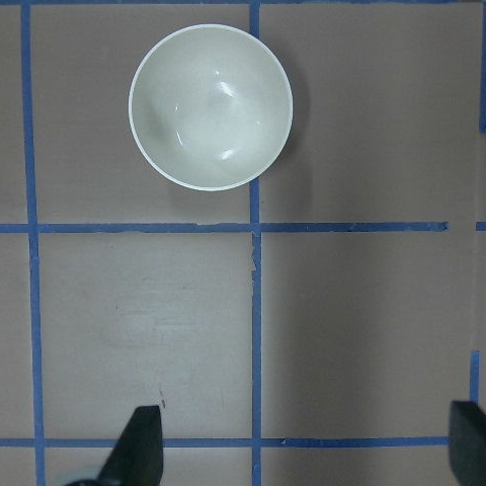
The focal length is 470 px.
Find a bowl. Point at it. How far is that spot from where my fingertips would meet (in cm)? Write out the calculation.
Where the fingertips would meet: pixel (302, 413), depth ~ 16.0 cm
Bowl: pixel (210, 98), depth ~ 49.6 cm
Ahead = object depth - fingertip depth = 49.6 - 16.0 = 33.6 cm
Right of the fingertips ~ -7.1 cm
Down from the fingertips ~ -21.2 cm
Straight-line distance = sqrt(ahead**2 + right**2 + down**2) = sqrt(33.6**2 + (-7.1)**2 + (-21.2)**2) = 40.4 cm
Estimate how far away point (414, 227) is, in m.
0.506
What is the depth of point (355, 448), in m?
0.523
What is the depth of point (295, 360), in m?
0.516
